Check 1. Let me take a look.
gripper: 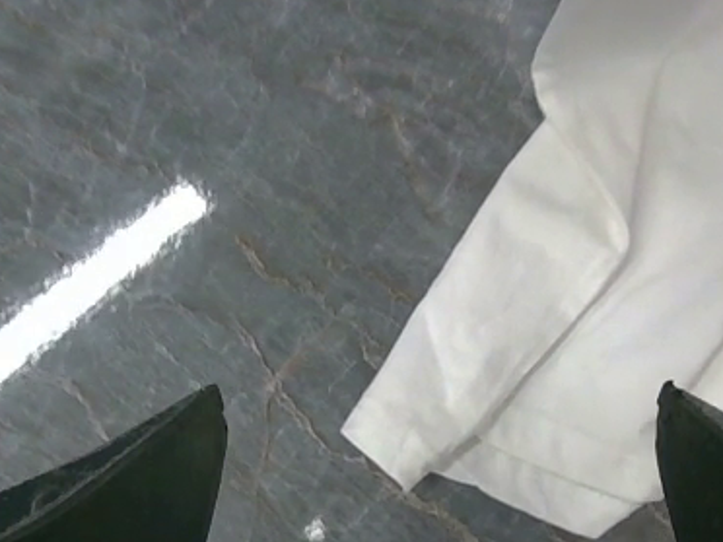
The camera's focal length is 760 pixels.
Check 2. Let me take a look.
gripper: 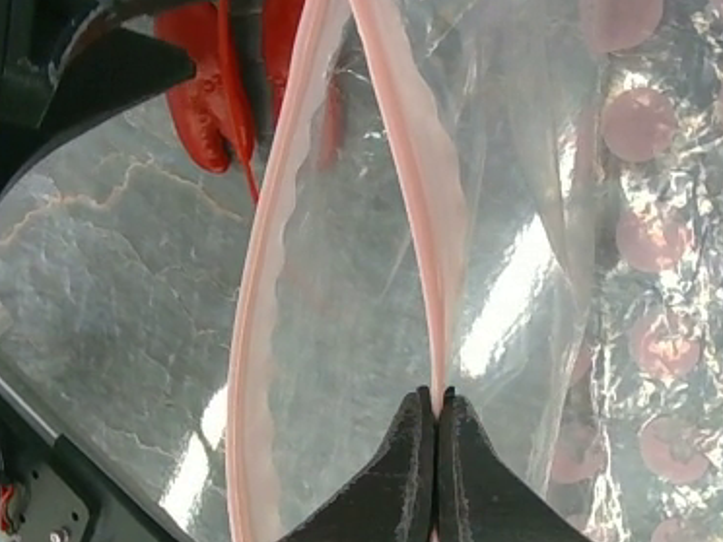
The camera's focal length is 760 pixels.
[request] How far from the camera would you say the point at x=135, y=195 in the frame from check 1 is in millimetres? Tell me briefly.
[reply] Roughly 343 millimeters.
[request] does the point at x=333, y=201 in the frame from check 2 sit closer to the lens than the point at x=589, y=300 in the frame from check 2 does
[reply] Nope
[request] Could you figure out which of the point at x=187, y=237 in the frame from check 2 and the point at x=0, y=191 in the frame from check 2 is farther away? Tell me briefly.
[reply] Farther: the point at x=187, y=237 in the frame from check 2
